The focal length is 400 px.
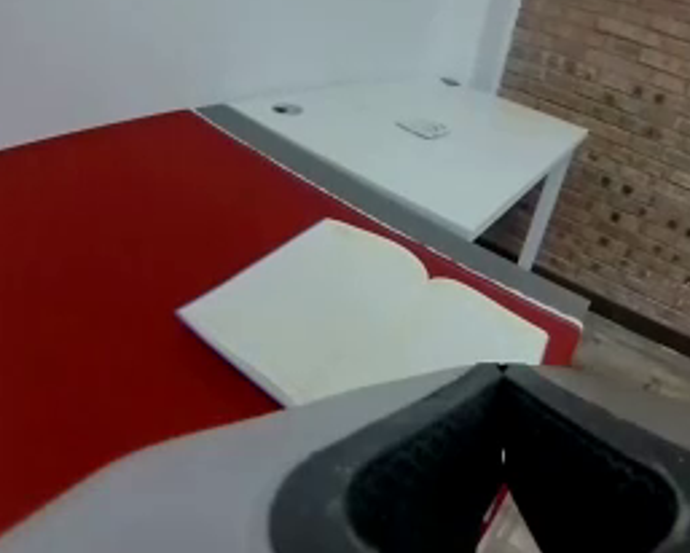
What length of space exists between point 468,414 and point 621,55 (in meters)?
1.44

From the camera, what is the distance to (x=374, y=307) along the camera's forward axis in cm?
42.7

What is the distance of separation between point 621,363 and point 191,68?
1.62 m

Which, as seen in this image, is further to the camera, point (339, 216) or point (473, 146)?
point (473, 146)

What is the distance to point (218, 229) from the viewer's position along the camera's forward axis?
0.52 metres

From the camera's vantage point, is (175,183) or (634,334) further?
(634,334)

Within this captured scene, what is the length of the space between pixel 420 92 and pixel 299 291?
865 mm

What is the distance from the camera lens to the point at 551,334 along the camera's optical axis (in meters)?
0.41

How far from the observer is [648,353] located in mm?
1329

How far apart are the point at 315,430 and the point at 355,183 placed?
578 mm

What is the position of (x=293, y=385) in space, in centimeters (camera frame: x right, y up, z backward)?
(-4.3, -8.8, -35.4)

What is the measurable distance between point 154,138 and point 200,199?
222mm

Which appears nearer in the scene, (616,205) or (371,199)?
(371,199)

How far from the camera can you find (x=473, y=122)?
928 mm

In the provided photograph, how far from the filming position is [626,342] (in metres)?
1.38

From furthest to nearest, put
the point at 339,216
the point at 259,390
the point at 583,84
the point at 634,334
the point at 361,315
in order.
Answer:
the point at 634,334 > the point at 583,84 > the point at 339,216 > the point at 361,315 > the point at 259,390

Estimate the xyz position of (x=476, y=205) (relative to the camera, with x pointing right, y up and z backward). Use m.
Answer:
(0.202, 0.108, -0.609)

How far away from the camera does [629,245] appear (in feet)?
4.15

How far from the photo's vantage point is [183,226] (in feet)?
1.70

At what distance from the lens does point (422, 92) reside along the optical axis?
1081mm

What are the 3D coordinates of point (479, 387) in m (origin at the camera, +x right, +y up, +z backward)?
(0.030, -0.028, -0.095)

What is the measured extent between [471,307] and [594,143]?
1.16 meters

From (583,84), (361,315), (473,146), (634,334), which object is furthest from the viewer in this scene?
(634,334)
